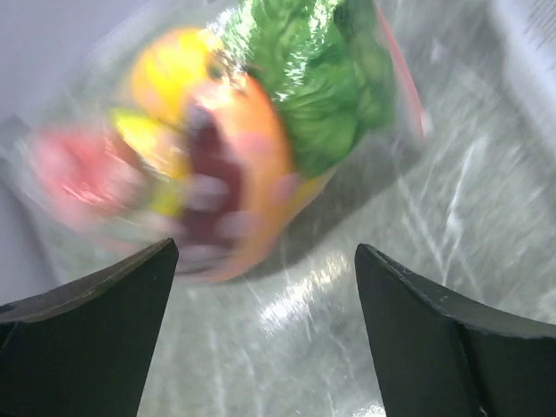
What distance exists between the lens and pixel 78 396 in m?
0.081

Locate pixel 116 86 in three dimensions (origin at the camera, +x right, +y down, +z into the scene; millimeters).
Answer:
(-220, -166, 470)

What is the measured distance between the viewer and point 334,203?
0.363 metres

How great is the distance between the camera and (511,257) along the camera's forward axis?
313mm

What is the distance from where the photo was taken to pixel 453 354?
0.067 m

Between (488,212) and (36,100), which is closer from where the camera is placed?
(488,212)

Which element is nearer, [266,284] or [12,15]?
[266,284]

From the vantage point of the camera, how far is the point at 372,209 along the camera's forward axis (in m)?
0.353

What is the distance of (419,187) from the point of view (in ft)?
1.138

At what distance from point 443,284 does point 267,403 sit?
20.2 cm

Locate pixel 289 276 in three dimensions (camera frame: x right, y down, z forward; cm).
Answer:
(1.2, 7.0, 35.6)

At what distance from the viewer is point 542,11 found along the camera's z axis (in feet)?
0.896

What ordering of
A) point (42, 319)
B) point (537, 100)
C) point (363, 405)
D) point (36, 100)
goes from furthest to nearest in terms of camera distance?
point (36, 100) → point (537, 100) → point (363, 405) → point (42, 319)

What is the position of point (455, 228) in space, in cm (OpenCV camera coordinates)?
(17.0, 1.9, 33.0)

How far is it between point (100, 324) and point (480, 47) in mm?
430

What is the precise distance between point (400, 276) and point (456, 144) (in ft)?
0.967

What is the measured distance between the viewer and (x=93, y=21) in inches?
18.32

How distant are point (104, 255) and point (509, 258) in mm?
429

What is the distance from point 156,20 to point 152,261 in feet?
1.546

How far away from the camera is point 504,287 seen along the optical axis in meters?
0.309

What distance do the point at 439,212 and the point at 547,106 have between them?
0.480ft

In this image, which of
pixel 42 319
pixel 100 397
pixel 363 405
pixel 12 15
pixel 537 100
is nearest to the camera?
pixel 42 319

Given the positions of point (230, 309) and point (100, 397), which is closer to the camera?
point (100, 397)
